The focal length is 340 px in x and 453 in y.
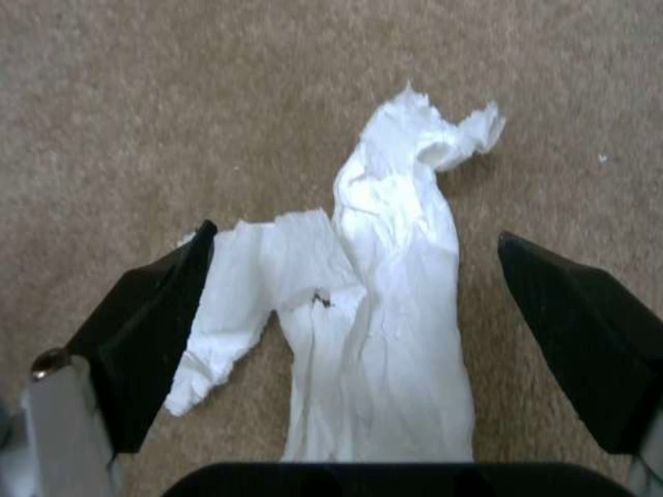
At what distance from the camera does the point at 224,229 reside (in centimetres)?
17.7

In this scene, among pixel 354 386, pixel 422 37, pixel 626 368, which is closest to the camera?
pixel 626 368

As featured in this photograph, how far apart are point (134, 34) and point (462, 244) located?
0.767 ft

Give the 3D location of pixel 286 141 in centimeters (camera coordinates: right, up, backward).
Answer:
(-2.6, 4.6, -19.1)

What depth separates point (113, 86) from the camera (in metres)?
0.212

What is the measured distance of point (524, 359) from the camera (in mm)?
151

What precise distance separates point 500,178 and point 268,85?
139mm

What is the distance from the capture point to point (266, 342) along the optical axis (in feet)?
0.517

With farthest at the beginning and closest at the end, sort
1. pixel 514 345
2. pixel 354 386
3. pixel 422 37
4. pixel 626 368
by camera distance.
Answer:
pixel 422 37 > pixel 514 345 > pixel 354 386 > pixel 626 368

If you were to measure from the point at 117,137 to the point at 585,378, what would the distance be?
0.775 ft

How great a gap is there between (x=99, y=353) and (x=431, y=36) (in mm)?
214

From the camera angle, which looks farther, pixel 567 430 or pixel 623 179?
pixel 623 179

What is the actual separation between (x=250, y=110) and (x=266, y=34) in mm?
48

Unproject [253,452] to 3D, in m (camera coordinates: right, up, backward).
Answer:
(-0.035, -0.067, -0.145)

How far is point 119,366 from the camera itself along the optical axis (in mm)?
68

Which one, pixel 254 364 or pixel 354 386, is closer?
pixel 354 386

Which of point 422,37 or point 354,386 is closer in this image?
point 354,386

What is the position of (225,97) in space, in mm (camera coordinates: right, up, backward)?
(-66, 69, -204)

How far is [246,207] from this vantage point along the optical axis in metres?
0.180

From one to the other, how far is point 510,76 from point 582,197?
66 millimetres

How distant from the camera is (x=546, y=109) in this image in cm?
19.1

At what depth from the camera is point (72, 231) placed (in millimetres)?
182

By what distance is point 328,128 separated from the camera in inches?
7.58
